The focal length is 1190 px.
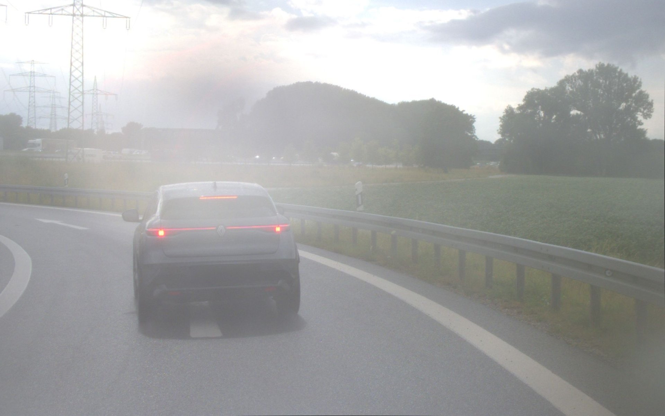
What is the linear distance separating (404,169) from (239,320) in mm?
11282

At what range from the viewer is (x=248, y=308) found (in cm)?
1185

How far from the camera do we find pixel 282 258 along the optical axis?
11943mm

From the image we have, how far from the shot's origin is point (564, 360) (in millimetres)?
9733

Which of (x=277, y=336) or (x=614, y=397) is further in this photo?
(x=277, y=336)

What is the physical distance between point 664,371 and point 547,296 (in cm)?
512

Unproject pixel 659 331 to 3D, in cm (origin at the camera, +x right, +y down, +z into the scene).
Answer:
(317, 122, 1143)

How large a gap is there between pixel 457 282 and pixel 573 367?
7.32 meters

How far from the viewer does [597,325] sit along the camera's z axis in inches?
454

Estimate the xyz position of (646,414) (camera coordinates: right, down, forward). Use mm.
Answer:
(2028, 1340, 7620)

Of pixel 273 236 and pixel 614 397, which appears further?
pixel 273 236

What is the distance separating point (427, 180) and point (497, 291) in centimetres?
783

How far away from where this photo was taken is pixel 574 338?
1116 cm

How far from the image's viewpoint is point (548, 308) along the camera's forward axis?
1323 centimetres

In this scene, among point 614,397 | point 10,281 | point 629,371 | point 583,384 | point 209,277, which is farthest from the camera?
point 10,281

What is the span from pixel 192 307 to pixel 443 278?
6.12 metres

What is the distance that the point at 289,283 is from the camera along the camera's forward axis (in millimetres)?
11985

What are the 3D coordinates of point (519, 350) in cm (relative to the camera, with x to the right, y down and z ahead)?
(163, 126, 1025)

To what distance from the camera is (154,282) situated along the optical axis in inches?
464

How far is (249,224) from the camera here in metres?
11.9

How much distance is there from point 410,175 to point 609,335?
11691mm

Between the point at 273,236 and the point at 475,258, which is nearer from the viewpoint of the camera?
the point at 273,236

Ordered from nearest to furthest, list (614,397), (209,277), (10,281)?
1. (614,397)
2. (209,277)
3. (10,281)
